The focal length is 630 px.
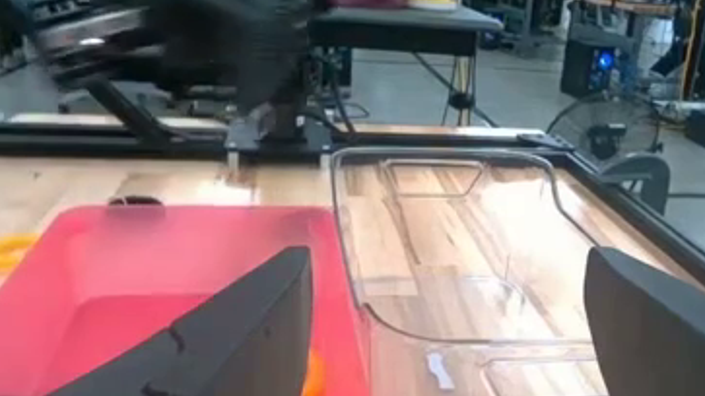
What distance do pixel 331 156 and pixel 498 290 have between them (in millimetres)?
315

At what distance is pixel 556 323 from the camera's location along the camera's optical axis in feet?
1.514

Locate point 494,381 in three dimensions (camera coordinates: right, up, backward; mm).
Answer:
(90, -116, -398)

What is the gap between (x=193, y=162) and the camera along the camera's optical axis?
743 mm

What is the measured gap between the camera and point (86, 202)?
2.032 feet

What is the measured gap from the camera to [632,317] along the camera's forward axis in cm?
8.7

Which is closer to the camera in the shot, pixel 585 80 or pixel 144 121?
pixel 144 121

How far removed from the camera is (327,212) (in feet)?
1.483

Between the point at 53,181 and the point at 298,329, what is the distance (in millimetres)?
647

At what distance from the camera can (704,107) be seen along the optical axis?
12.797ft

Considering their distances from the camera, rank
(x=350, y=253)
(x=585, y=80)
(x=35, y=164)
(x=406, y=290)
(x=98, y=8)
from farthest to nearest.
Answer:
(x=585, y=80)
(x=35, y=164)
(x=350, y=253)
(x=406, y=290)
(x=98, y=8)

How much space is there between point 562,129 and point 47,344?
2.728 m

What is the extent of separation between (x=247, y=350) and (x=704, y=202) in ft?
10.892

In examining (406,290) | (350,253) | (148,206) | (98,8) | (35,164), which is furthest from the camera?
(35,164)

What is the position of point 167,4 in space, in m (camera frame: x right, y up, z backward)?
(-0.093, 0.098, -0.318)

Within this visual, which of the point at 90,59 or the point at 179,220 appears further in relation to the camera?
the point at 179,220

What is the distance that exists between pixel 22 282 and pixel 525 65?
17.069ft

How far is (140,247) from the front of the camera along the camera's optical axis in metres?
0.455

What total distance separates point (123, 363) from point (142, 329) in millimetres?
390

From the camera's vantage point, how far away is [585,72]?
4.279 m

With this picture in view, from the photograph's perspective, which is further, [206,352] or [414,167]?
[414,167]

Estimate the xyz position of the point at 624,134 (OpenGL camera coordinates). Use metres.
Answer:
(1.205, 0.279, -2.688)

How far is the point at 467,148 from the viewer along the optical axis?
0.825 metres
